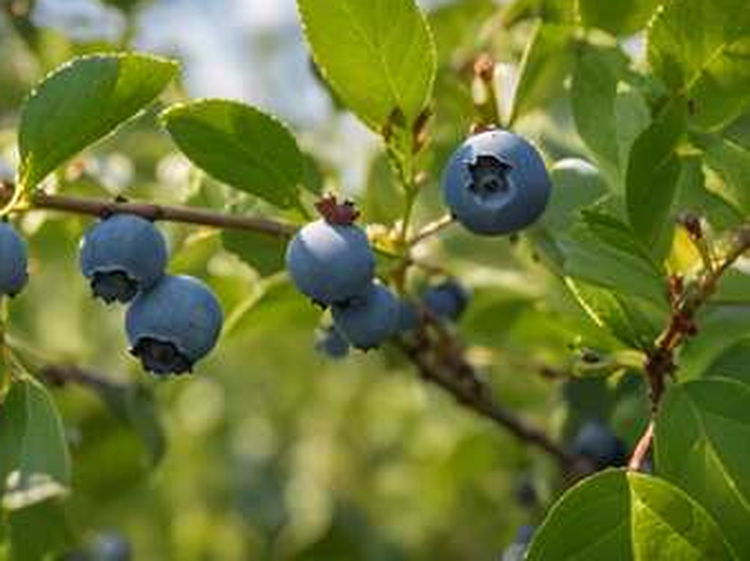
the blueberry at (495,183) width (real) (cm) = 1.4
